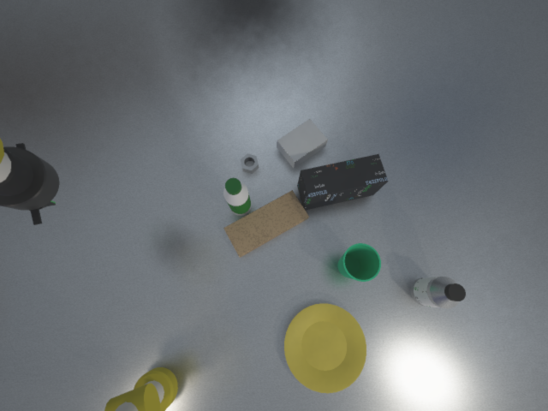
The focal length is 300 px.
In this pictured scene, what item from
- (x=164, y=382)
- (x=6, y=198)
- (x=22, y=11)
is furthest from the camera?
(x=22, y=11)

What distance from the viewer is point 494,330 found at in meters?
0.618

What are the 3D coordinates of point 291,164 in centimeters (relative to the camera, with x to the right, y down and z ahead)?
(4.2, -9.6, 71.0)

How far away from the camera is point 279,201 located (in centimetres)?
67.0

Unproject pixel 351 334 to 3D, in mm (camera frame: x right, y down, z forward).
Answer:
(157, 261, 607)

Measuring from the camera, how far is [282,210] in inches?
26.16

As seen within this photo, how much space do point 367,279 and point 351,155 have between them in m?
0.311

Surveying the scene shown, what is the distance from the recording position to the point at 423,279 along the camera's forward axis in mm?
611

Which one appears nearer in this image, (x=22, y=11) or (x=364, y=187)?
(x=364, y=187)

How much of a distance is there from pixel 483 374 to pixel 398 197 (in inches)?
15.36

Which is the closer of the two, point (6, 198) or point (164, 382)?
point (6, 198)

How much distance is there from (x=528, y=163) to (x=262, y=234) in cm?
65.9

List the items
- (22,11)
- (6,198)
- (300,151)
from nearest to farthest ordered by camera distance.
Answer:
1. (6,198)
2. (300,151)
3. (22,11)

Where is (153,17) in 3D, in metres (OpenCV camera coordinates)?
(-0.336, -0.525, 0.837)

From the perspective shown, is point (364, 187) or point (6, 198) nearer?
point (6, 198)

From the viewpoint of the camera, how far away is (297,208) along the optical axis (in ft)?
2.183

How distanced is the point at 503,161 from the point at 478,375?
19.01 inches

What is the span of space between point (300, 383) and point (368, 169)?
44.1 cm

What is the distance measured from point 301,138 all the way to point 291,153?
4.6 cm

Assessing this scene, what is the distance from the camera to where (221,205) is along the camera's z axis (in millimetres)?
690

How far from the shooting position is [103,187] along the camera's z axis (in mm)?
702

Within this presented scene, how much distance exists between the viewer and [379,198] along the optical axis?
695 millimetres

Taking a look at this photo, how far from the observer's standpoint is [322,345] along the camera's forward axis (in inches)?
23.89
